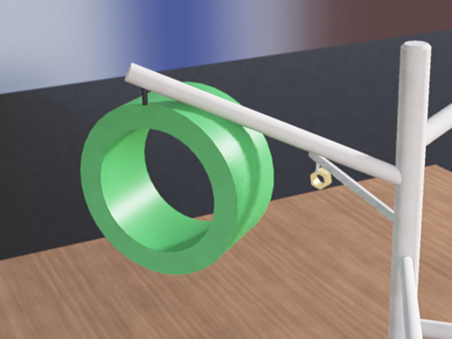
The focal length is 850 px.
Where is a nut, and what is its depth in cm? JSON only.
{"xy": [325, 174], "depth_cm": 60.2}
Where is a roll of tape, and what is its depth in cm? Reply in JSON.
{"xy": [140, 206], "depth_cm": 52.8}
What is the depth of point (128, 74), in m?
0.455
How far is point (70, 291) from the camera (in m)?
0.983
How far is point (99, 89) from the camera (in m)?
4.826
